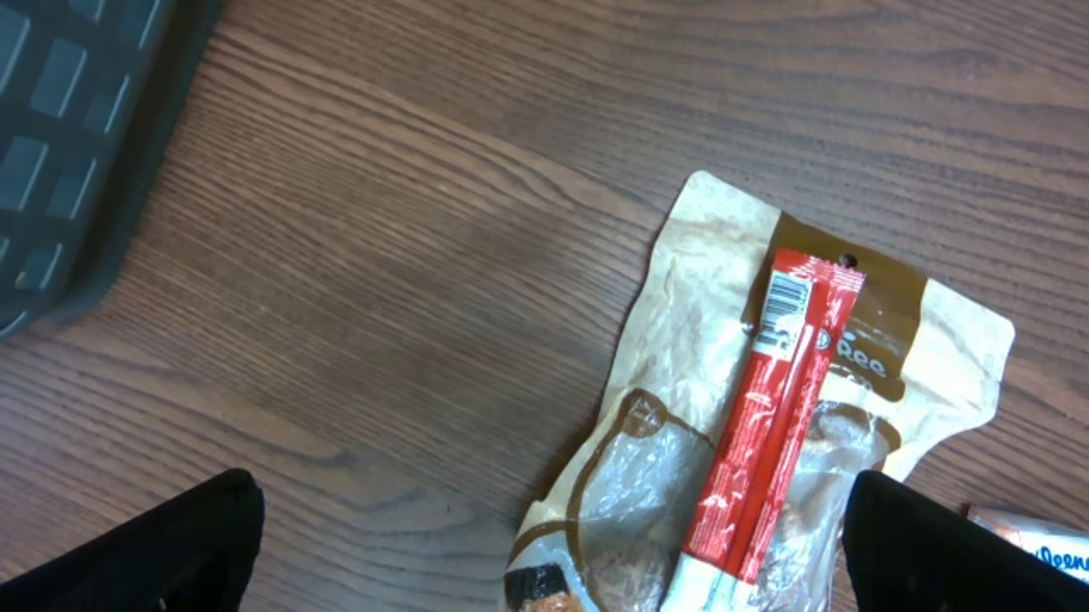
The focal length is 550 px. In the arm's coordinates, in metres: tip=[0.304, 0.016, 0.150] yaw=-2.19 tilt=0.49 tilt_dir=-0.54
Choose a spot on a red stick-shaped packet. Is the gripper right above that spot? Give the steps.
Red stick-shaped packet: at (814, 288)
Where the gripper would land: (559, 393)
Error right in the image ≈ 0.098 m
Error up in the image ≈ 0.047 m
Image right, in the arm's axes = (cos(yaw), sin(yaw)) = (cos(-2.19), sin(-2.19)) = (-0.580, -0.814)
Image up, in the arm's axes = (-sin(yaw), cos(yaw)) = (0.814, -0.580)
Move = error right × image right + error up × image up = 0.098 × (-0.580, -0.814) + 0.047 × (0.814, -0.580) = (-0.019, -0.107) m
Goal = tip + move = (0.304, 0.016) + (-0.019, -0.107) = (0.285, -0.091) m
Distance to move = √((-0.019)² + (-0.107)²) = 0.109 m
Lined up (within 0.02 m)? 0.109 ≥ 0.02, so no
